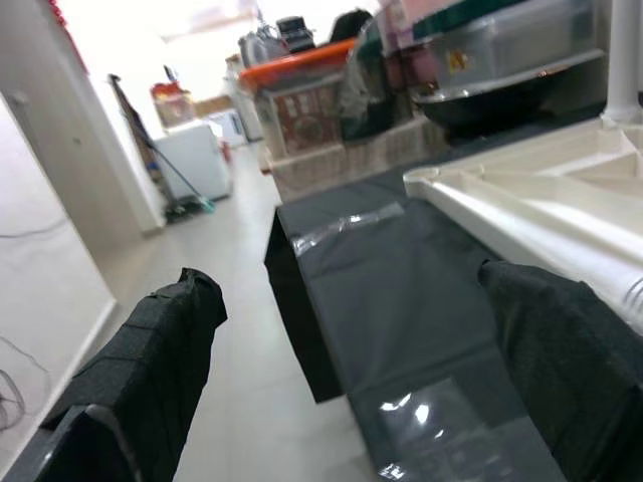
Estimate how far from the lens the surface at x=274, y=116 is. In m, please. It's roughly 1.259 meters from the lens.
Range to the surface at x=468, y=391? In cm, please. About 28.8 centimeters from the camera.
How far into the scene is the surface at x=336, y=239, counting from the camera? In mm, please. 586 millimeters or so.
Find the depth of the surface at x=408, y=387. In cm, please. 30.5 centimeters or so.
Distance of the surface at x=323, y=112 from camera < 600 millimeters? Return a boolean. False
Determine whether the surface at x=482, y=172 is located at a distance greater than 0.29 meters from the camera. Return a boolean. True
